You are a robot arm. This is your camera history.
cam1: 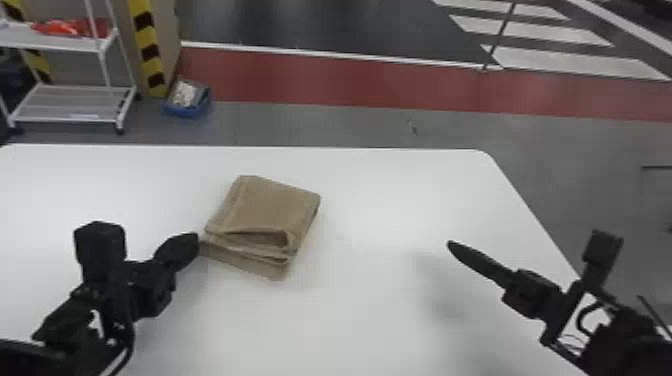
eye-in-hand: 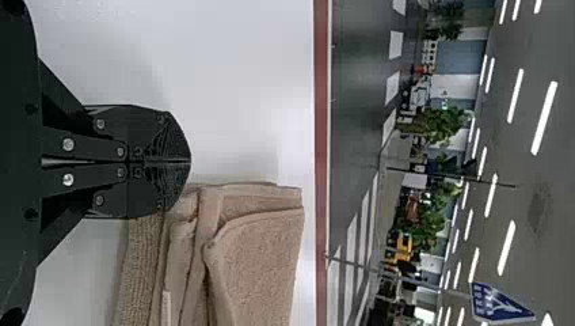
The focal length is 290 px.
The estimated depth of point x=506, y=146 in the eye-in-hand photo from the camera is 7.20 m.
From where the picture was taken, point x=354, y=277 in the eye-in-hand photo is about 5.54 m away.
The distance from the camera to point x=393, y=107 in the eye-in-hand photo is 7.62 m.
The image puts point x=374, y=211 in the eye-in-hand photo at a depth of 6.62 m.
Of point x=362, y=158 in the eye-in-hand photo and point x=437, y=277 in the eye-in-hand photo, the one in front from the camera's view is point x=362, y=158 in the eye-in-hand photo.
